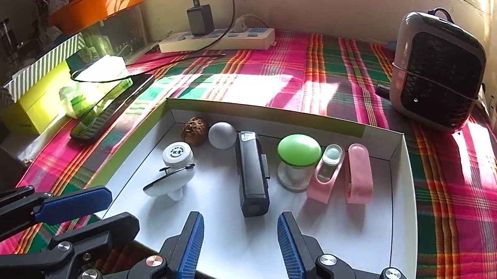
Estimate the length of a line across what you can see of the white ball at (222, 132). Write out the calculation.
True size ≈ 2.6 cm
Endpoints: (222, 122), (222, 149)
Size in pixels = 149 - 122 = 27 px
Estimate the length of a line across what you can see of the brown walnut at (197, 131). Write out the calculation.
True size ≈ 2.5 cm
Endpoints: (182, 128), (207, 134)
Size in pixels = √((207 - 182)² + (134 - 128)²) = 26 px
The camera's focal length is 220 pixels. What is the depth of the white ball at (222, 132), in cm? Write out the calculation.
Depth = focal length × true size / size in pixels = 220 × 2.6 / 27 = 21.2 cm
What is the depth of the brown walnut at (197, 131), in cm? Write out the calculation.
Depth = focal length × true size / size in pixels = 220 × 2.5 / 26 = 21.2 cm
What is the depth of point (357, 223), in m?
0.15
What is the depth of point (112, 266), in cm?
14.8
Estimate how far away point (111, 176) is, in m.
0.18
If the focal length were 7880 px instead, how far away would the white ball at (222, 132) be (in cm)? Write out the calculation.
Depth = focal length × true size / size in pixels = 7880 × 2.6 / 27 = 758.8 cm
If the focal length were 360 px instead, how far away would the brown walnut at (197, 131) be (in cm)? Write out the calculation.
Depth = focal length × true size / size in pixels = 360 × 2.5 / 26 = 34.6 cm
